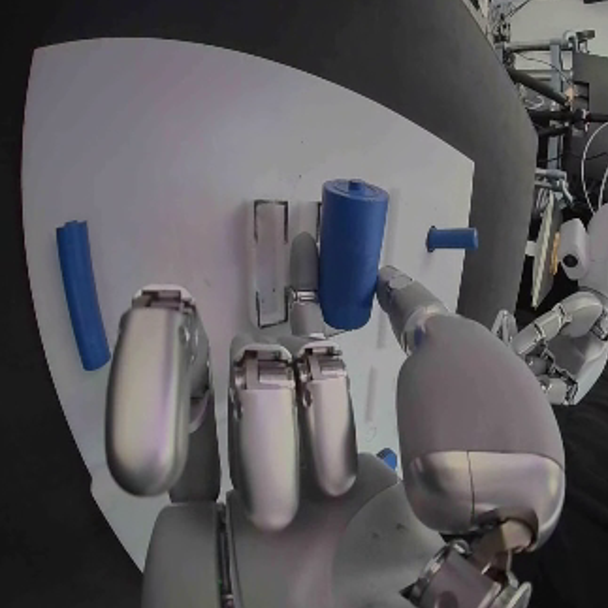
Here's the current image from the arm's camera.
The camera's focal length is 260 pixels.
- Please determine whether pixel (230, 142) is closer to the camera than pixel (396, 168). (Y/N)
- Y
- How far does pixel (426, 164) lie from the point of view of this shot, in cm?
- 19.7 cm
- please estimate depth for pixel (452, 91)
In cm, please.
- 20.4 cm
